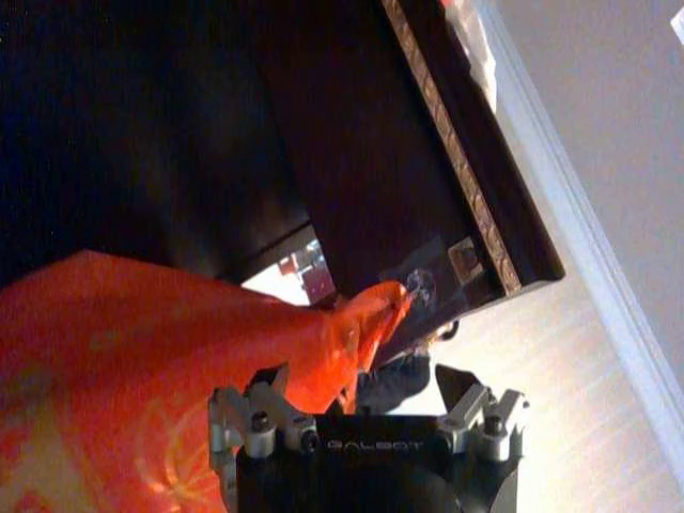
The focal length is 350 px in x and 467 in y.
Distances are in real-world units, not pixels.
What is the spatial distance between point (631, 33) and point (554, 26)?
0.521 meters

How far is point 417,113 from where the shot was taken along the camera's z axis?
0.331 m

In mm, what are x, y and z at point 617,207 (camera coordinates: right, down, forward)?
(1912, -276, 2441)

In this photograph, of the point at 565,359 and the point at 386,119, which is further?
the point at 565,359

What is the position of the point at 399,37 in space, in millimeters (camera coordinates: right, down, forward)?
(50, -159, 332)

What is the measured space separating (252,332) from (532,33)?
317.2cm

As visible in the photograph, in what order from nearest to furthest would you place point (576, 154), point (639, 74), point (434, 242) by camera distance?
point (434, 242), point (639, 74), point (576, 154)

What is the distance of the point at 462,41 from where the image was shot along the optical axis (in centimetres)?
30.8

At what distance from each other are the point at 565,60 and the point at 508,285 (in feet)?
9.433

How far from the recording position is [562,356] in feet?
8.026

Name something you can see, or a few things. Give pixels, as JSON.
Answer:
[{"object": "bag", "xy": [159, 362]}]

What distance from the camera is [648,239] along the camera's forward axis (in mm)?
2313

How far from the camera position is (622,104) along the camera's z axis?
2.254 m

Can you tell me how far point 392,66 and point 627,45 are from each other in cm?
263.7

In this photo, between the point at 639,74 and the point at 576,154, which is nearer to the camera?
the point at 639,74

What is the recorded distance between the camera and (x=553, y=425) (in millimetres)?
2376

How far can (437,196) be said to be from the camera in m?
0.318

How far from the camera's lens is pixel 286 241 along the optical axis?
133.8cm
